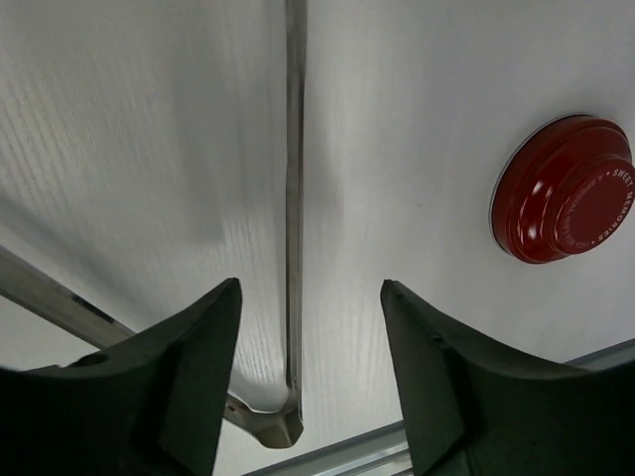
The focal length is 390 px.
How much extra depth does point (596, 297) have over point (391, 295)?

Approximately 5.6 in

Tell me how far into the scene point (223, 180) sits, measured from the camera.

Approximately 6.1 in

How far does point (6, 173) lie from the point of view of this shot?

Approximately 5.1 in

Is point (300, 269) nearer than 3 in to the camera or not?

No

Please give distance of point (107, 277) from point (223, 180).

Approximately 2.5 in

